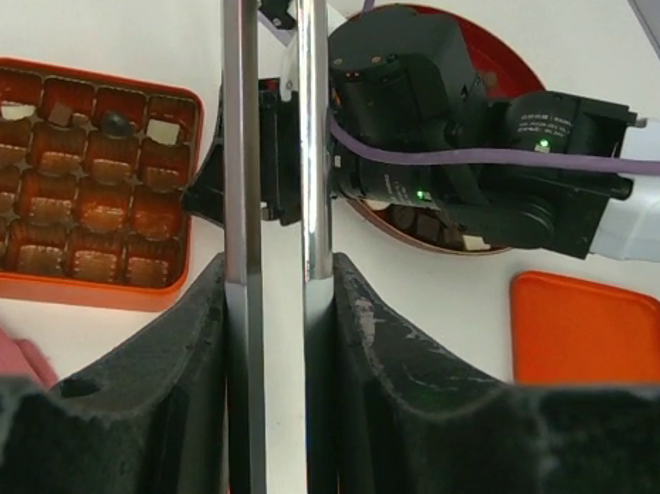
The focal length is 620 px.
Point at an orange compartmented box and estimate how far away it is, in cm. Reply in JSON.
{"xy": [61, 223], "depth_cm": 48.1}
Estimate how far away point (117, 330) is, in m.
0.487
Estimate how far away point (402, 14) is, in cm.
32.8
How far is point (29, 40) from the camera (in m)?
0.575
